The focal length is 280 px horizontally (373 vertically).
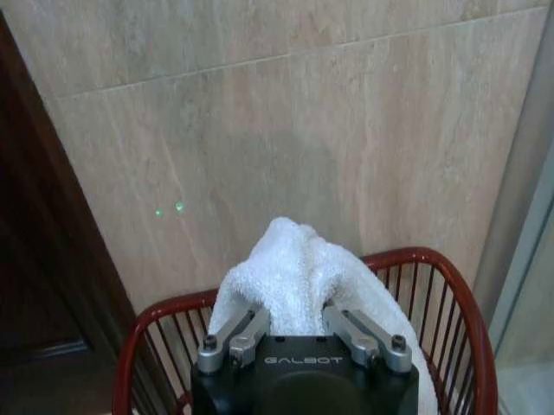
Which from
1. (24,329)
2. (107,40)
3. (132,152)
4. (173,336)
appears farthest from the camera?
(24,329)

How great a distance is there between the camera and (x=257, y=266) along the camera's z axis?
18.4 centimetres

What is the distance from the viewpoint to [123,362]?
12.63 inches

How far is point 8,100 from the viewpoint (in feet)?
0.821

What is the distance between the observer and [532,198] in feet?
0.959

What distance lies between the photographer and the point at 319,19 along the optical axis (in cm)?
25.2

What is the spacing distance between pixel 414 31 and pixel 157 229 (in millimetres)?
314

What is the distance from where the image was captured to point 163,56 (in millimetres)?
255

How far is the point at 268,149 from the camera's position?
0.983ft

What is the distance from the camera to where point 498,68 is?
0.280 metres

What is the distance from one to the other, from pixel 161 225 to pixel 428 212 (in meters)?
0.325

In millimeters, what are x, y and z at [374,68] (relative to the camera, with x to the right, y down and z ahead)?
(92, -108, 273)

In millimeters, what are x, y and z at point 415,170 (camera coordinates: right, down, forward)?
(157, -38, 323)

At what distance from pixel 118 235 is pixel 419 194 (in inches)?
14.26

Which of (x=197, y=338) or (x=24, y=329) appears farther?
(x=24, y=329)

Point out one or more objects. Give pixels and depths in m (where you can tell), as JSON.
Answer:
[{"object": "white towel", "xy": [290, 264], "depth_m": 0.181}, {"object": "hamper", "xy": [450, 285]}]

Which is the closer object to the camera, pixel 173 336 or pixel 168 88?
pixel 168 88

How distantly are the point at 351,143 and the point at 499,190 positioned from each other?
17.6 centimetres
